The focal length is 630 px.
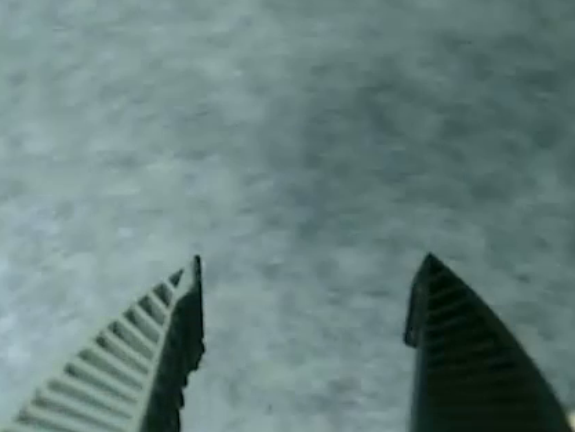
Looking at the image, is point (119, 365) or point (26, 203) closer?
point (119, 365)

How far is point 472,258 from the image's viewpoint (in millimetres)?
170

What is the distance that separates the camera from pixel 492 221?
0.167 metres

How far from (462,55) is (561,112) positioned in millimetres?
28

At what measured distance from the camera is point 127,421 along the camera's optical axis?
0.087m

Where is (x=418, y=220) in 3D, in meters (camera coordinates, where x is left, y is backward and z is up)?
(-0.034, -0.167, -0.001)

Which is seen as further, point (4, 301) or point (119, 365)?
point (4, 301)

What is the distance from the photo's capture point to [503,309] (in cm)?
17.3

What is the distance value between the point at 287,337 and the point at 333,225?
0.112 feet

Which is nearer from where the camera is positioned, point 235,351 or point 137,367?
point 137,367

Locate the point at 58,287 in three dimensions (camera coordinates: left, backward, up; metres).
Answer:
(0.065, -0.177, -0.020)

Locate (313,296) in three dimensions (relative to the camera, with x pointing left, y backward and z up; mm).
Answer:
(-7, -172, -22)

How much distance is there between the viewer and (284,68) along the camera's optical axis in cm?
16.6

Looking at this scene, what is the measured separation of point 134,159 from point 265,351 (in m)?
0.065

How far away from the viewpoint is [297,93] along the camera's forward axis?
0.166 metres

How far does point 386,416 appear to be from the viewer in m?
0.184

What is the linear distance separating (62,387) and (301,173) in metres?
0.091

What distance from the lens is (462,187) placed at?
0.542ft

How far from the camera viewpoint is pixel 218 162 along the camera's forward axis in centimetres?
16.9

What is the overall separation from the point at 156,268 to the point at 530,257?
0.100 metres
